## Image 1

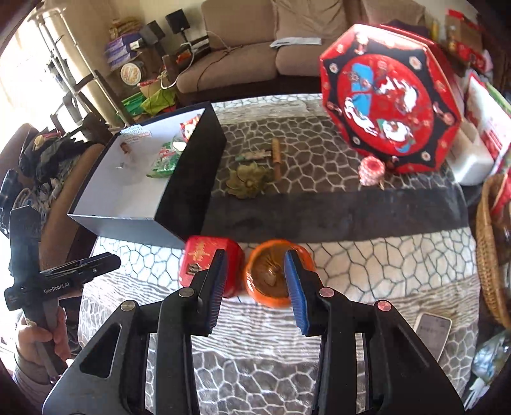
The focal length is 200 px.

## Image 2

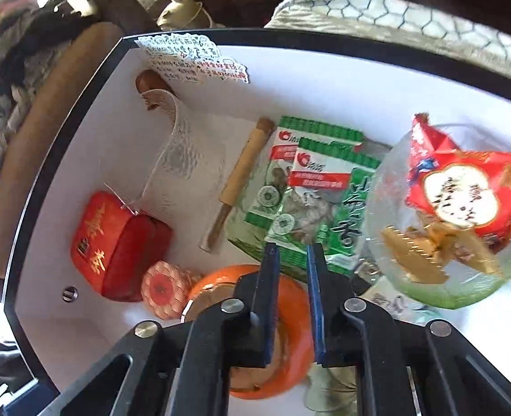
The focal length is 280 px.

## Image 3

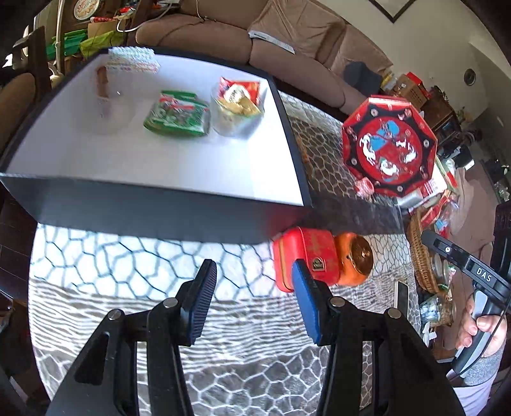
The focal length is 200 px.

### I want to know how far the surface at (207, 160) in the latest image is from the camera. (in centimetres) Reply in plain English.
Relative to the camera, the surface at (207, 160) in the latest image sits at a depth of 29.1cm.

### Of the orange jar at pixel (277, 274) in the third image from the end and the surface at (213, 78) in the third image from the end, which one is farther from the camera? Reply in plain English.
Of the surface at (213, 78) in the third image from the end and the orange jar at pixel (277, 274) in the third image from the end, the one sitting further away is the surface at (213, 78) in the third image from the end.

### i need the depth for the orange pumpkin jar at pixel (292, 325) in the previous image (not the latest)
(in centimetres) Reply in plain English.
The camera is separated from the orange pumpkin jar at pixel (292, 325) in the previous image (not the latest) by 13.5cm.

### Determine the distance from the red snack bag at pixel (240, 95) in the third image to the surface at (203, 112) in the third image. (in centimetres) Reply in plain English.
Between the red snack bag at pixel (240, 95) in the third image and the surface at (203, 112) in the third image, the distance is 6.9cm.

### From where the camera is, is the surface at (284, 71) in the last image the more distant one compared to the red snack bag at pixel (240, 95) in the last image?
Yes.

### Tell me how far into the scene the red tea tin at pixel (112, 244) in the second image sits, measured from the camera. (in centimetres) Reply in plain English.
Seen from the camera, the red tea tin at pixel (112, 244) in the second image lies at a depth of 18.5cm.

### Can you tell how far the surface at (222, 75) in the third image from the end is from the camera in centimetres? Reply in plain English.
Along the camera's viewing axis, the surface at (222, 75) in the third image from the end is 88.8cm out.

